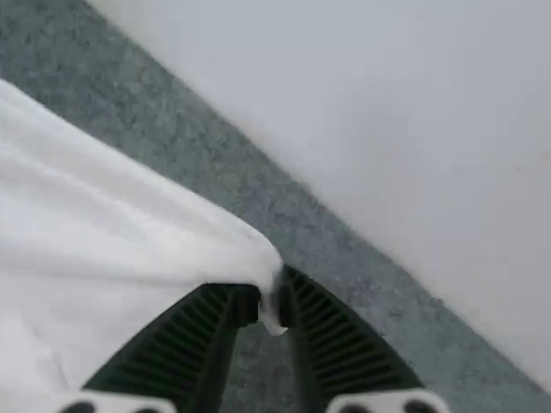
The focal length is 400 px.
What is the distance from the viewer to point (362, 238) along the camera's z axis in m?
0.297

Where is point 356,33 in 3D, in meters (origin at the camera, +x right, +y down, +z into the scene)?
(0.041, -0.089, 0.207)

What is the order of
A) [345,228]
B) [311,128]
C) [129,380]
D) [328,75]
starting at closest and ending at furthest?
[129,380] < [328,75] < [311,128] < [345,228]

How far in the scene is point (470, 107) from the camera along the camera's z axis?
0.683 ft

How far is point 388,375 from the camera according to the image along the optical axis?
0.083 m

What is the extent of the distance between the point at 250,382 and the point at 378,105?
0.165m

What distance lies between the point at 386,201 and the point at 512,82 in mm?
107

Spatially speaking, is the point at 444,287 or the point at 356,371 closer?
the point at 356,371

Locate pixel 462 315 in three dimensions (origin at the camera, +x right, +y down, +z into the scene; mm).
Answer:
(149, 87, 319)

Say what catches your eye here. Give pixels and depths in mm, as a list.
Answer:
- pale wall (396,99): 222 mm

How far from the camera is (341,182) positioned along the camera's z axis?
0.918 ft

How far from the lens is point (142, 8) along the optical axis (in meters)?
0.250

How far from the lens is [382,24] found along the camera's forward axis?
0.199 metres

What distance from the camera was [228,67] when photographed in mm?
254

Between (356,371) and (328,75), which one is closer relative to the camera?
(356,371)

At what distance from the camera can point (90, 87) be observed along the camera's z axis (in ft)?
0.771

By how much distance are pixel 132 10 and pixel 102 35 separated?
24 millimetres

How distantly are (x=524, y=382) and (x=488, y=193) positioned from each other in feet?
0.633
